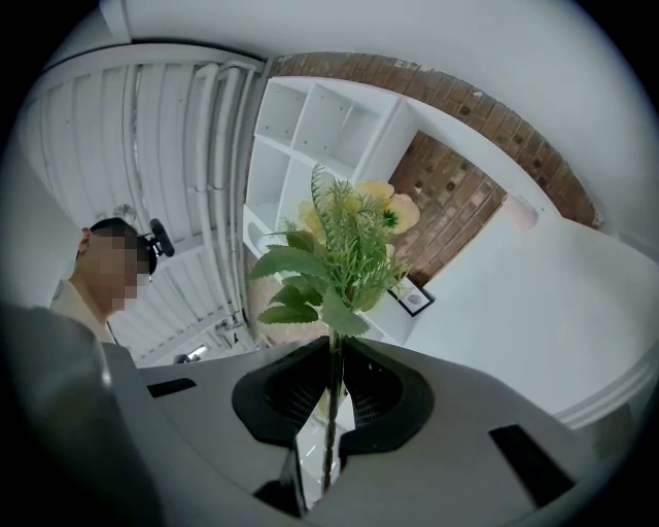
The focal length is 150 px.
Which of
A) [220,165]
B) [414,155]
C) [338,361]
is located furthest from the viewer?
[220,165]

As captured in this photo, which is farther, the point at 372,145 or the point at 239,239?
the point at 239,239

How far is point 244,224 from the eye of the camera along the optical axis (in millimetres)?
916

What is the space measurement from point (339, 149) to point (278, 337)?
8.192ft

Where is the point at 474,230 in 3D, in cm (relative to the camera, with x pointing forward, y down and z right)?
(51.2, -13.8, 57.0)

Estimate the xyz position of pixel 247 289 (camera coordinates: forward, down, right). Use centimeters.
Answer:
(222.0, 40.7, -136.0)

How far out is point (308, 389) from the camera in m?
0.080

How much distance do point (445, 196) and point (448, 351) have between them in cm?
57.2

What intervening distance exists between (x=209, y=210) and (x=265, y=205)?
85.6cm

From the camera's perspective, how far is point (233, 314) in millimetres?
2396

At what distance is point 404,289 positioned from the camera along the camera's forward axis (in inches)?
28.56

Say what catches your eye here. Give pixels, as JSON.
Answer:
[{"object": "flowers", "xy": [340, 251]}]

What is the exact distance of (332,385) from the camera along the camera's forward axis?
0.094 metres

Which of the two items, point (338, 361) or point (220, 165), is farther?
point (220, 165)

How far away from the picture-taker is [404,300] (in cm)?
73.9

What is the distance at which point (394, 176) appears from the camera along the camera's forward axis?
0.619m

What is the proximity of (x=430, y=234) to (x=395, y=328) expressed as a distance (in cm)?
44.9

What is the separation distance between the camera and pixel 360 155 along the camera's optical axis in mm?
600
